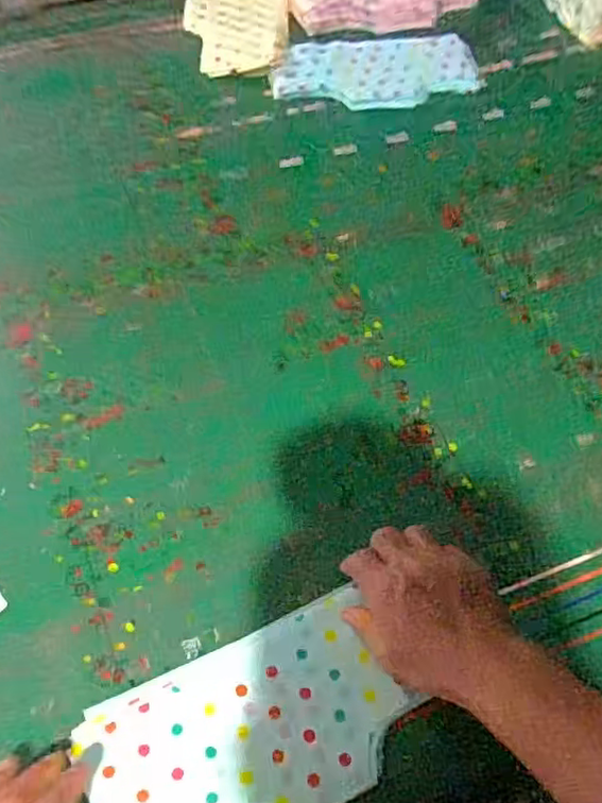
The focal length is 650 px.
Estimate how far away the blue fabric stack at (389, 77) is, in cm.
92.7
